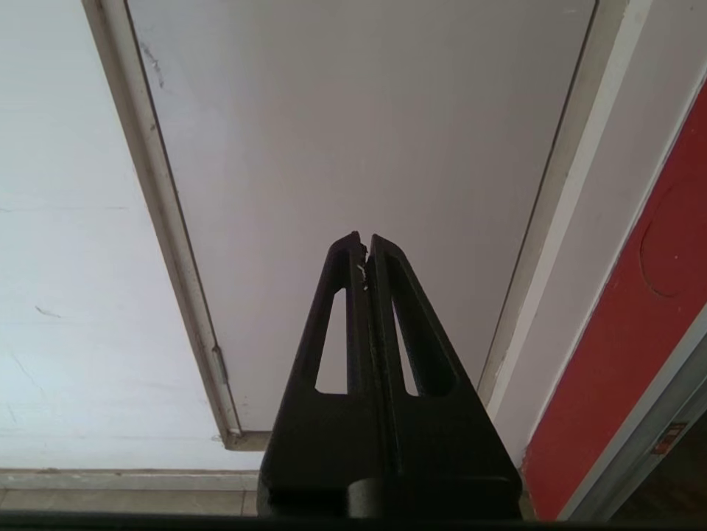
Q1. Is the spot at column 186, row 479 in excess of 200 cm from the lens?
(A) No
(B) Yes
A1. (A) No

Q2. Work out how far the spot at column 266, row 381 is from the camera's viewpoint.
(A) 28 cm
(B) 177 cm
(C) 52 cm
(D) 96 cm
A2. (D) 96 cm

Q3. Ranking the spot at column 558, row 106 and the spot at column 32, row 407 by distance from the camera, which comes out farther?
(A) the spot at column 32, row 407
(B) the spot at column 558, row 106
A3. (A) the spot at column 32, row 407

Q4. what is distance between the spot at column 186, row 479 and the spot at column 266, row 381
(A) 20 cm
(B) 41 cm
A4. (B) 41 cm

